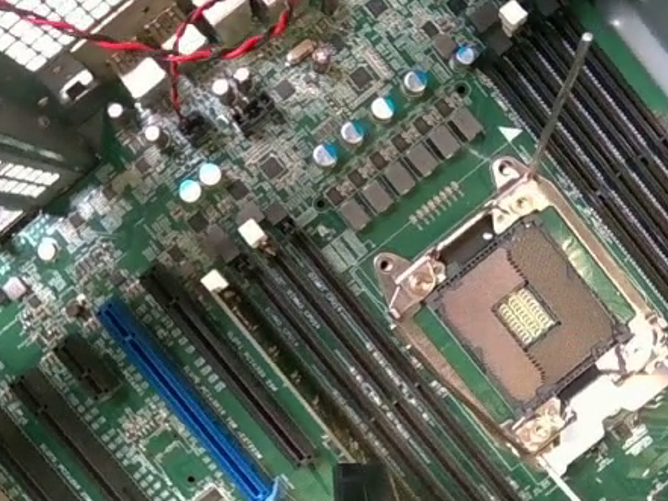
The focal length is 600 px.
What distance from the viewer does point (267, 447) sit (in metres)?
0.220

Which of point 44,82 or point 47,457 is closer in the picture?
point 44,82

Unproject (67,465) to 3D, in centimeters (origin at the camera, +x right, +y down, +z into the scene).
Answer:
(-10.0, 8.1, 21.7)

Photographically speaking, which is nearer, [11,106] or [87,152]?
[11,106]

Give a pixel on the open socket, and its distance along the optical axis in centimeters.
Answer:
(521, 309), 22.2 centimeters

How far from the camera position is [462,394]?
220mm

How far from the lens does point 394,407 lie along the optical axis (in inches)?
8.48

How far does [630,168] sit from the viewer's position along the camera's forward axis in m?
0.222

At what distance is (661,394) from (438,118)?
0.132 metres

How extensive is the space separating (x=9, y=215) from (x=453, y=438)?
0.579 feet

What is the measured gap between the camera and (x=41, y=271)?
217 mm

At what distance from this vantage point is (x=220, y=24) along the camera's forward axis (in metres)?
0.193

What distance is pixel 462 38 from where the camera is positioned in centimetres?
22.0

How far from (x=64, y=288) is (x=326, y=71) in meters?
0.125

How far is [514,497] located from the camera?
0.719ft

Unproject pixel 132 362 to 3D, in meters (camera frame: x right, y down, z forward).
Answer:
(-0.071, 0.040, 0.209)

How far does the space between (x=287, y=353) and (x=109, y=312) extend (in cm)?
6.5
